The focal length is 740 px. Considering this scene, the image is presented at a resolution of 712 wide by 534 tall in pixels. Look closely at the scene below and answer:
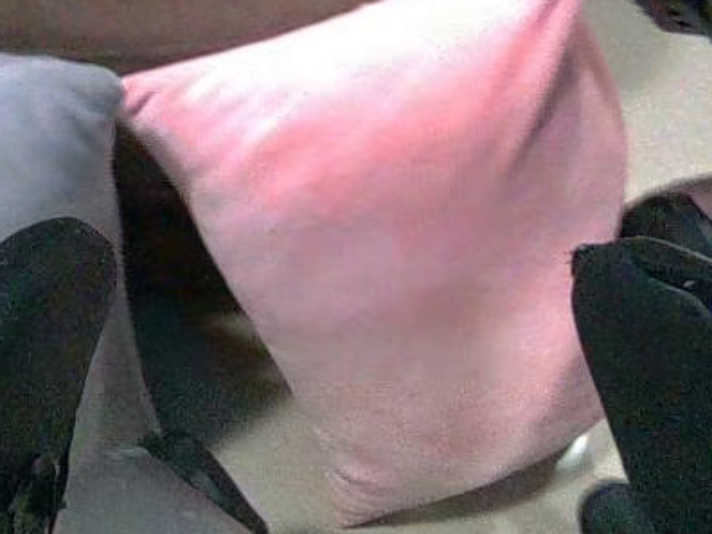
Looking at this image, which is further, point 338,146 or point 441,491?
point 441,491

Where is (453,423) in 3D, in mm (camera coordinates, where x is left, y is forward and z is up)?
(-63, 502, -103)

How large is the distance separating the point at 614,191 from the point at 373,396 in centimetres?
18.7

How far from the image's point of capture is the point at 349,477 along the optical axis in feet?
1.794

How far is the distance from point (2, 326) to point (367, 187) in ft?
0.974

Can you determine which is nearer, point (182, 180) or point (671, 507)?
point (671, 507)

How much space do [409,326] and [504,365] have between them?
0.273 ft

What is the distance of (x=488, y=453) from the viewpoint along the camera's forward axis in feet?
1.772

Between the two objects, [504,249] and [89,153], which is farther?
[504,249]

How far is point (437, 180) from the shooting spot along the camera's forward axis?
0.363 m

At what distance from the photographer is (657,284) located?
86 millimetres

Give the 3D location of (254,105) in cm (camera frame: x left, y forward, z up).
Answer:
(4.7, 32.9, 7.4)

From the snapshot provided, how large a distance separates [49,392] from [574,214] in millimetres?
368

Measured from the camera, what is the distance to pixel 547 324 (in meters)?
0.456

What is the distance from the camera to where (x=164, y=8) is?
343 mm

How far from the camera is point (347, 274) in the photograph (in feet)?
1.288

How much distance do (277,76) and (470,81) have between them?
9.0 cm

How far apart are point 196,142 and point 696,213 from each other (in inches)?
10.94

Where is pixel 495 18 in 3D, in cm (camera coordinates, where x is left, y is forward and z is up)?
(-6.4, 33.7, 11.5)

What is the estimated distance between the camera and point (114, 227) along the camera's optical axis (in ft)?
1.171

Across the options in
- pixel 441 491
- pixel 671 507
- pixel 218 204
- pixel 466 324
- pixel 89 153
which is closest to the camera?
pixel 671 507

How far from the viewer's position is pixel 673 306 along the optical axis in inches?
3.26

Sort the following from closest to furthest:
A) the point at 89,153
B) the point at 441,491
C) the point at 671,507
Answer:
the point at 671,507 → the point at 89,153 → the point at 441,491
